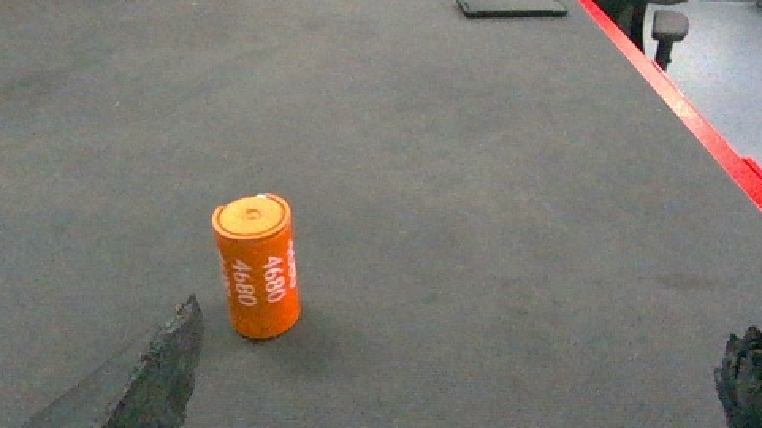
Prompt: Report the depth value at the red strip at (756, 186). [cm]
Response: 58.0

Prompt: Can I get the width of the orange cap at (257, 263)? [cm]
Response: 4.1

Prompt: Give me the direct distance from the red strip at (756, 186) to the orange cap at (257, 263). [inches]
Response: 18.4

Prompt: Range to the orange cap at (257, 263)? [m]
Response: 0.362

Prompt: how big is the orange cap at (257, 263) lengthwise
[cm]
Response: 8.8

